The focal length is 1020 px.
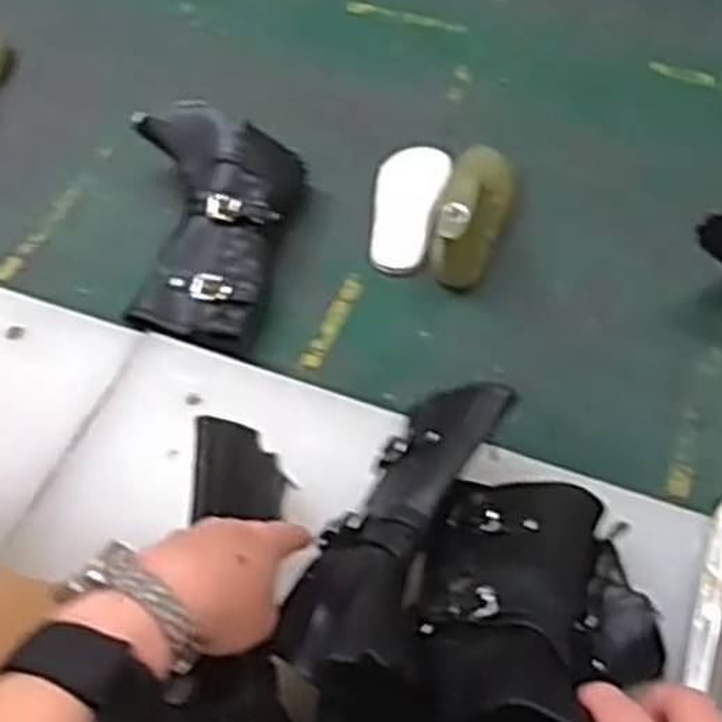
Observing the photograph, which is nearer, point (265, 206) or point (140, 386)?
point (140, 386)

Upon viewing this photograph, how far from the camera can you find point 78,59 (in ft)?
3.213

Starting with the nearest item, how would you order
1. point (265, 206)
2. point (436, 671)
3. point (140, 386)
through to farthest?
point (436, 671), point (140, 386), point (265, 206)

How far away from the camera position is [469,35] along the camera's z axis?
94.0 cm

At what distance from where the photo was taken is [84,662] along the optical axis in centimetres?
37.8

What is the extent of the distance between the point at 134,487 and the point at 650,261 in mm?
412

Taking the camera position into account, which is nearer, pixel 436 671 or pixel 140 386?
pixel 436 671

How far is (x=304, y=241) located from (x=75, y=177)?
0.224 metres

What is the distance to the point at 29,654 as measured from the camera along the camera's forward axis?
39.0cm

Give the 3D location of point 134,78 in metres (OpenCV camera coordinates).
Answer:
(-0.210, -0.265, 0.949)

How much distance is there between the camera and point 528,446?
70.0 cm

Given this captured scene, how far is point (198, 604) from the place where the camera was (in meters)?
0.412

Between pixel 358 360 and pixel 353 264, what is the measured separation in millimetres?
89

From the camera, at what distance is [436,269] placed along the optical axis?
776 mm

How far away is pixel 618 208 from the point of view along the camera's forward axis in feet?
2.652

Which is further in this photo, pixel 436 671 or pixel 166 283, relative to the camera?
pixel 166 283

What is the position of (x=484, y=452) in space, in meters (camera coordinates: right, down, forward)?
(0.075, 0.053, 0.616)

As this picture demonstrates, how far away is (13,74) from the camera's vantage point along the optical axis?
3.205 ft

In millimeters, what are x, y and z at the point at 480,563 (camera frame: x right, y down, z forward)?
(64, 106, 551)

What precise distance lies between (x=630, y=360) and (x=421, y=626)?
29.6 centimetres

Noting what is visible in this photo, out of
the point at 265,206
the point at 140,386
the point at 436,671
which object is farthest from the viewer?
the point at 265,206

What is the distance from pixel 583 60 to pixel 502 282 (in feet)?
0.870

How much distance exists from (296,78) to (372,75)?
2.81 inches
